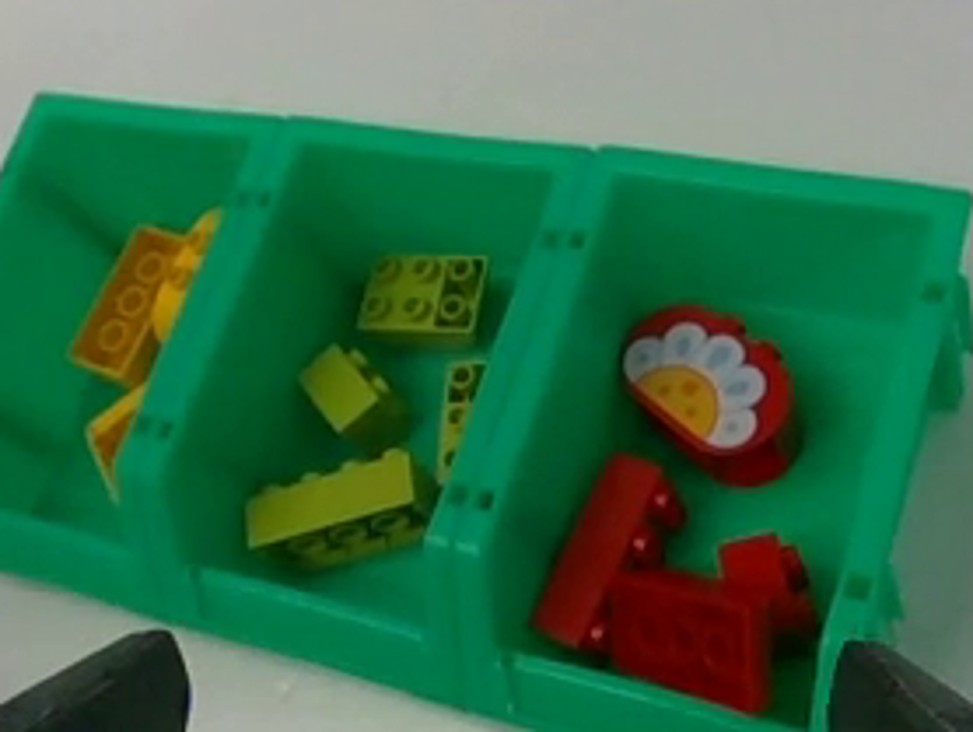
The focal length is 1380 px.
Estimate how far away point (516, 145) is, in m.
0.443
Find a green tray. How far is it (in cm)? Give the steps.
Position in the image: (838, 264)
Edges: (345, 670), (501, 143)
Size in the image = √((501 - 345)² + (670 - 143)²) = 550 px
Actual size ≈ 17.8 cm
Distance = focal length × actual size / size in the image = 1380 × 17.8 / 550 = 44.7 cm
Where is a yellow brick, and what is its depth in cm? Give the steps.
Position in the image: (425, 299)
Edges: (362, 301), (481, 301)
Size in the image = 481 - 362 = 119 px
Actual size ≈ 4.5 cm
Distance = focal length × actual size / size in the image = 1380 × 4.5 / 119 = 52.2 cm
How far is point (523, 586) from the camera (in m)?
0.426
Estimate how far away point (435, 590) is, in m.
0.413
